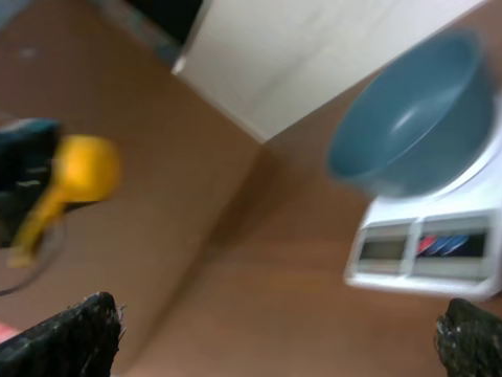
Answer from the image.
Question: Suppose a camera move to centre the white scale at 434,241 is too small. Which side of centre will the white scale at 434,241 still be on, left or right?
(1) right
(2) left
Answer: 1

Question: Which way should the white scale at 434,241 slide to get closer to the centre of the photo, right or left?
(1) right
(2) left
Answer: 2

